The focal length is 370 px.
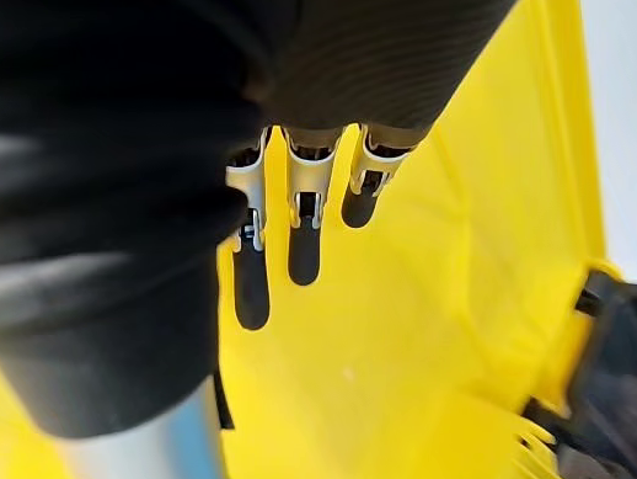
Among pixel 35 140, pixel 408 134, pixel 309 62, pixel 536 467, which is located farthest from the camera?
pixel 536 467

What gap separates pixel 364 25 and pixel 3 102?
0.153 ft

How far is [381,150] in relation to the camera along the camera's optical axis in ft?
0.37

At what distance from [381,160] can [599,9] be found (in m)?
0.34

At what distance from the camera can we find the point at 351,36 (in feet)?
0.19

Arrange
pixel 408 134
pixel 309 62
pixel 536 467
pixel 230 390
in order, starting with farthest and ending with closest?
pixel 536 467
pixel 230 390
pixel 408 134
pixel 309 62

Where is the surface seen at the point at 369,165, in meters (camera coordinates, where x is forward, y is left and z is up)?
(0.124, -0.016, 0.024)

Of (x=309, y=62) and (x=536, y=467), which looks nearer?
(x=309, y=62)

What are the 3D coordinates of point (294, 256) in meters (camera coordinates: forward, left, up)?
(0.167, 0.011, -0.008)

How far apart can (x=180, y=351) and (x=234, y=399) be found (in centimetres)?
12.7

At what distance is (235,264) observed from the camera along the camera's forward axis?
148 mm

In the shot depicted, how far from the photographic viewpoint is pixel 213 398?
0.07 m

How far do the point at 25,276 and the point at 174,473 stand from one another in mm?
41

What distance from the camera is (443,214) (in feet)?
0.81

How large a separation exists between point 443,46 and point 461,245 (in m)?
0.21

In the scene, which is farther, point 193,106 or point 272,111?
point 272,111

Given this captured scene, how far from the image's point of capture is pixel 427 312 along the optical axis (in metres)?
0.24

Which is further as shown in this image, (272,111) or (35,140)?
(272,111)

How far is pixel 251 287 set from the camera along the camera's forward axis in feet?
0.51

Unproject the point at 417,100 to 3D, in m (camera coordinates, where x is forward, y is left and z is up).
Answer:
(0.077, -0.019, 0.027)

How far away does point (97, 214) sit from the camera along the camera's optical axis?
0.143 feet

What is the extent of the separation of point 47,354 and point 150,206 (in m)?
0.03

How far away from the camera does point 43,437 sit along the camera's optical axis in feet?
0.43
